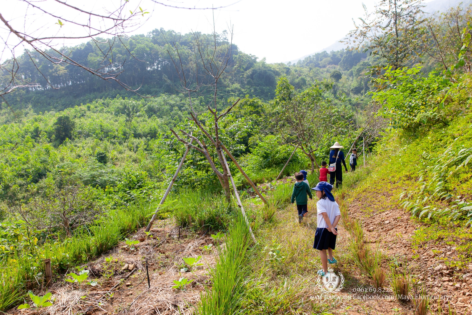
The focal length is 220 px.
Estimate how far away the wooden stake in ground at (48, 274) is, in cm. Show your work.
Edges: (47, 258), (49, 286)
Actual size: about 33.8 cm
Apparent size = sqrt((49 - 47)^2 + (286 - 258)^2) = 28 px
Depth = focal length * actual size / apparent size = 220 * 33.8 / 28 = 265.6 cm
